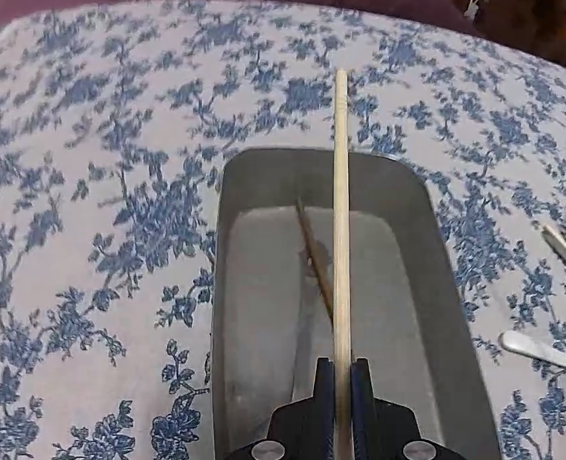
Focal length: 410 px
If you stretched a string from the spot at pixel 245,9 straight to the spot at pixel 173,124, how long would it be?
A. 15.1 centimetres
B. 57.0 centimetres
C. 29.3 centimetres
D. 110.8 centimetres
C
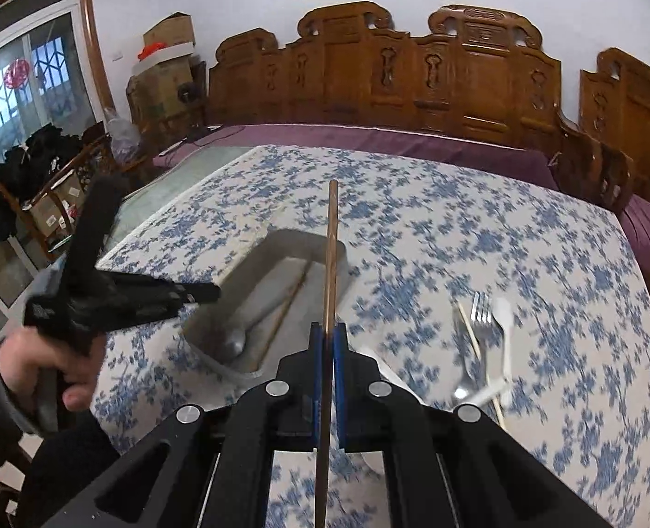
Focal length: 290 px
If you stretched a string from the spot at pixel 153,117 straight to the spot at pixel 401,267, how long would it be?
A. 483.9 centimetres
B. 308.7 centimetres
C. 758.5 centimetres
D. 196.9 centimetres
D
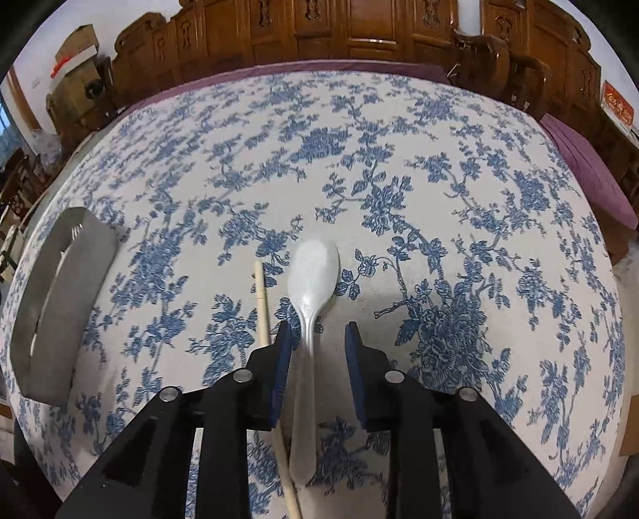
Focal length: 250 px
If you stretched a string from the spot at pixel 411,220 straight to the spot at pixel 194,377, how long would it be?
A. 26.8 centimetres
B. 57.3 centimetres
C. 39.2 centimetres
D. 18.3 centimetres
D
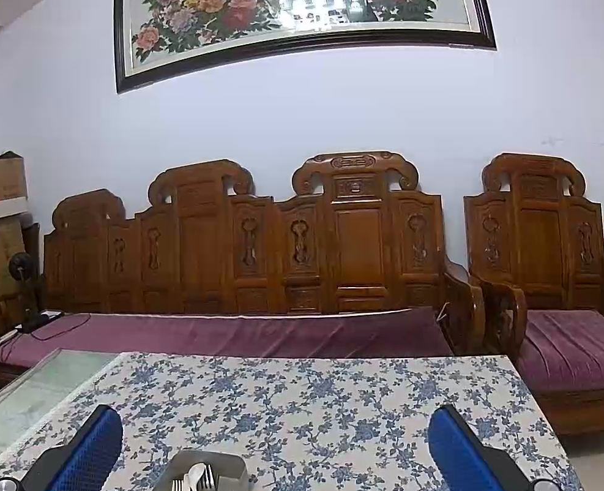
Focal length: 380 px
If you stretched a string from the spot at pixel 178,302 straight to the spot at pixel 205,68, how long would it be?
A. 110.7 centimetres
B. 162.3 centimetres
A
